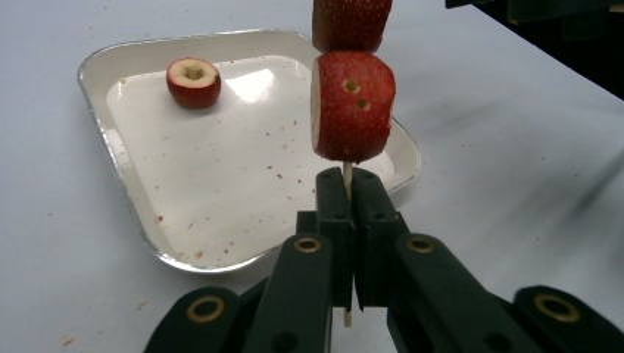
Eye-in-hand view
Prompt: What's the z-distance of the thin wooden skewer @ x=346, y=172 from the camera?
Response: It's roughly 9.4 centimeters from the lens.

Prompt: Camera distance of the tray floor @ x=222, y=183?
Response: 15.8 centimeters or so.

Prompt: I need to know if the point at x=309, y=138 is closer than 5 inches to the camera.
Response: no

